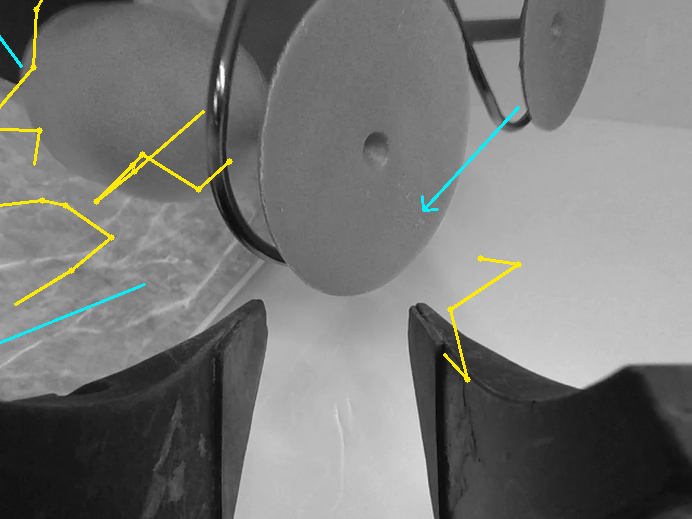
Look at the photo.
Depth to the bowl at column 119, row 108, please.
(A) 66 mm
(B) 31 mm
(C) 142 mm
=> C
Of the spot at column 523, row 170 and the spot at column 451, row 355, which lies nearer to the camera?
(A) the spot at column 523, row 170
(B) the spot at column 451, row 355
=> B
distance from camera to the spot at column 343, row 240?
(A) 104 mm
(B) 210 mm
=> A
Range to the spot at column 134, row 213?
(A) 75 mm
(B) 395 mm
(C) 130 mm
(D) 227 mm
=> B
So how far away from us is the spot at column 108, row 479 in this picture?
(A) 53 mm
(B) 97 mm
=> A
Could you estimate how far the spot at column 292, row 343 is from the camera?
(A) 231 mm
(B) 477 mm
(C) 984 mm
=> B
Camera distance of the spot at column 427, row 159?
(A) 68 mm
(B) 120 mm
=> B
